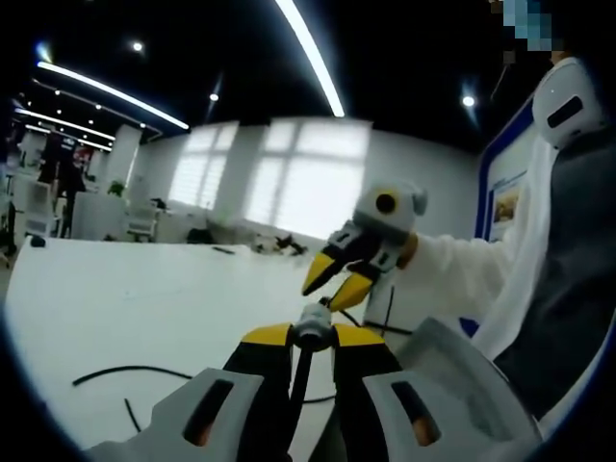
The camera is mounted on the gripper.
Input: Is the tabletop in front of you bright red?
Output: No, the tabletop is white.
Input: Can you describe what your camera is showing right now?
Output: Two grippers with yellow-tipped fingers meet around a small grey part with a black cable over a white table, with a person in a white top at the right and an office-like room with bright windows behind.
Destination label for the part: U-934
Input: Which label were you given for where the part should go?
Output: The part should go to U-934.
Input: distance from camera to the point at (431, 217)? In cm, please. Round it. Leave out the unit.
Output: 206
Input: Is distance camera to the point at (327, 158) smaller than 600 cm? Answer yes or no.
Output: yes
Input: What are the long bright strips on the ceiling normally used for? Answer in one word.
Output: Lighting
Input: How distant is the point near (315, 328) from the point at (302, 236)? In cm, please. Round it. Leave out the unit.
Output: 242
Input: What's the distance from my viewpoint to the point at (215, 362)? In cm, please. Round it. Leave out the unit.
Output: 33
